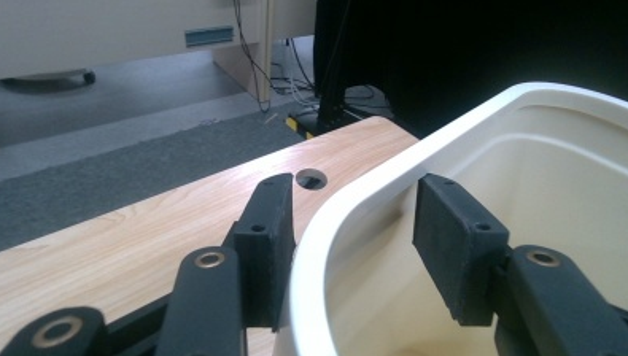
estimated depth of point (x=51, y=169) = 1.3 m.
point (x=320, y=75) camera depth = 1.5 m.
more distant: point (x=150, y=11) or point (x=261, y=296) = Point (x=150, y=11).
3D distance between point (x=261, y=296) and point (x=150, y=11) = 1.4 m.
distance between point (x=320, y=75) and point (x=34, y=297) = 1.4 m.
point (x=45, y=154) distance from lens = 1.3 m.
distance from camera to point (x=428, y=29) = 1.3 m.
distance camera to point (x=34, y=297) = 0.3 m.
